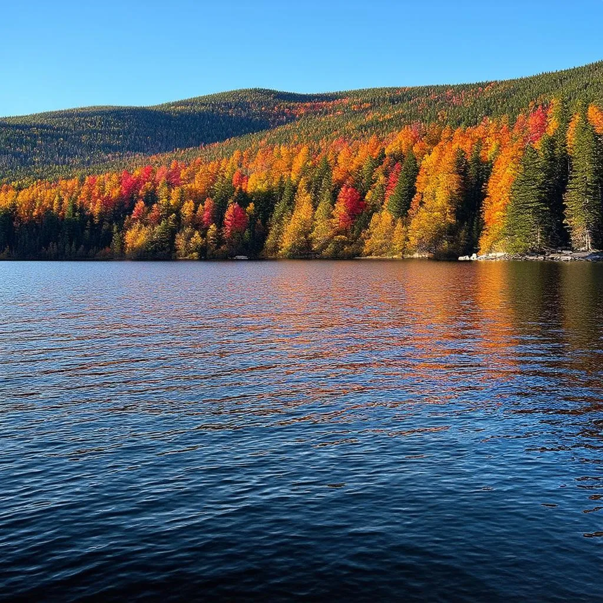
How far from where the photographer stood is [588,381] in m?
26.2

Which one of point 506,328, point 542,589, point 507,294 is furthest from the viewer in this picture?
point 507,294

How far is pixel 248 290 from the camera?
68125 millimetres

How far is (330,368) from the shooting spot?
96.6 ft

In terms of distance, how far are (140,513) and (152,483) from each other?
1.69 m

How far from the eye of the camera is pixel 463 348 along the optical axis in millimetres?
34125

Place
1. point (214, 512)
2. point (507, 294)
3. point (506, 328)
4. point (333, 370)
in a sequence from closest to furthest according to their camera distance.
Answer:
1. point (214, 512)
2. point (333, 370)
3. point (506, 328)
4. point (507, 294)

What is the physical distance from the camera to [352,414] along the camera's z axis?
21.7 metres

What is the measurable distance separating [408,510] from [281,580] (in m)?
3.83

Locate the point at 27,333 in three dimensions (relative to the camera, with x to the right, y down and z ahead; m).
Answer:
(-16.18, 1.89, 38.72)

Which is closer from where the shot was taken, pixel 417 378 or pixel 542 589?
pixel 542 589

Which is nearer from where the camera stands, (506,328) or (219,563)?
(219,563)

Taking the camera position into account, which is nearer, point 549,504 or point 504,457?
point 549,504

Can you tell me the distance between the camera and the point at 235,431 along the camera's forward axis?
1964 cm

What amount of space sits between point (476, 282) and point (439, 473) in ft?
189

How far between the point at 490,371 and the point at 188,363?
1371cm

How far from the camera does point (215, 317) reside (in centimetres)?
4762

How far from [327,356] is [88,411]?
13113 millimetres

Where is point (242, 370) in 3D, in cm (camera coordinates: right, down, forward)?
(-263, 305, 2916)

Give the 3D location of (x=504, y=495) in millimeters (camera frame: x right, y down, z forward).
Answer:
(4618, 4417, 14930)

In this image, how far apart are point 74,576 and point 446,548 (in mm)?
6812

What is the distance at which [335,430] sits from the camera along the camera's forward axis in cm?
1988

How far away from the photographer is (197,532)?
1312 centimetres
